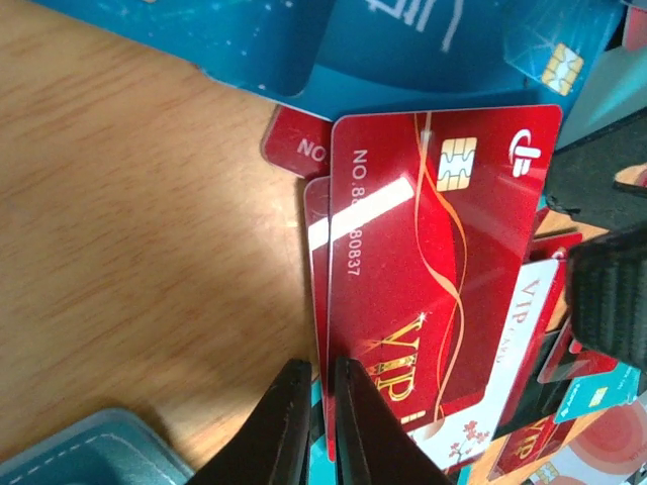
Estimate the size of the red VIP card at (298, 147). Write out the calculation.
Real span ≈ 1.0 cm
Opposite edges: (290, 171), (310, 116)
Span in the image = √((310 - 290)² + (171 - 116)²) = 59 px
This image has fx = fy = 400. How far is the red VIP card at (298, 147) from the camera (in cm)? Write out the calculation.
Distance from the camera = focal length × real span / span in the image = 400 × 1.0 / 59 = 6.8 cm
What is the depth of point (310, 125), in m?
0.068
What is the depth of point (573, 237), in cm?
12.0
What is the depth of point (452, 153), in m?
0.080
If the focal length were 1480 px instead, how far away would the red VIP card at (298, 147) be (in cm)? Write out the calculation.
Distance from the camera = focal length × real span / span in the image = 1480 × 1.0 / 59 = 25.1 cm
